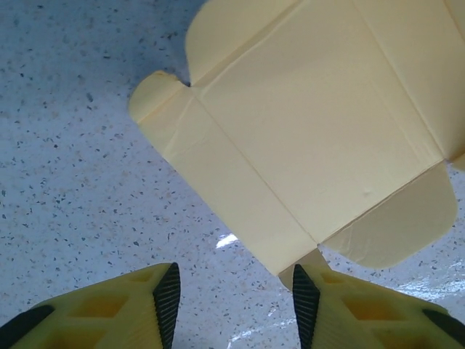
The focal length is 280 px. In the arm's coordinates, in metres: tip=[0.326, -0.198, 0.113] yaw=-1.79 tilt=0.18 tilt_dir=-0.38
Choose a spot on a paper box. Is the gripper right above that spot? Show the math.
Paper box: at (317, 123)
Spot straight below the gripper: (233, 180)
Error right in the image ≈ 0.053 m
Error up in the image ≈ 0.037 m
Image right, in the arm's axes = (cos(yaw), sin(yaw)) = (cos(-1.79), sin(-1.79)) = (-0.217, -0.976)
Image up, in the arm's axes = (-sin(yaw), cos(yaw)) = (0.976, -0.217)
Move = error right * image right + error up * image up = 0.053 * (-0.217, -0.976) + 0.037 * (0.976, -0.217) = (0.025, -0.060) m
Target = tip + move = (0.326, -0.198) + (0.025, -0.060) = (0.351, -0.258) m
Distance to move = sqrt(0.025^2 + (-0.060)^2) = 0.065 m
Lined up (within 0.02 m)? 0.065 >= 0.02, so no
